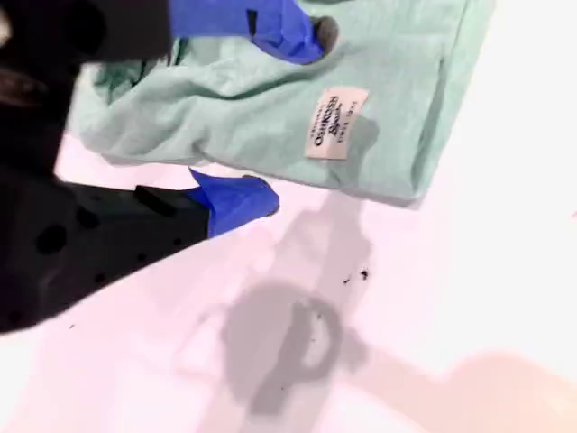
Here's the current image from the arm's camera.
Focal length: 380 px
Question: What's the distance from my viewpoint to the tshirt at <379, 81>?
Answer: 13.3 cm.

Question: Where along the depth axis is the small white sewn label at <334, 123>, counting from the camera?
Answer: 13.9 cm.

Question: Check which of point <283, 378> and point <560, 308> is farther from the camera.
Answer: Point <283, 378>.

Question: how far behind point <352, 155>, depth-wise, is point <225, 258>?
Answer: 2.8 cm.

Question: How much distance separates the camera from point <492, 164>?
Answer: 11.7 cm.

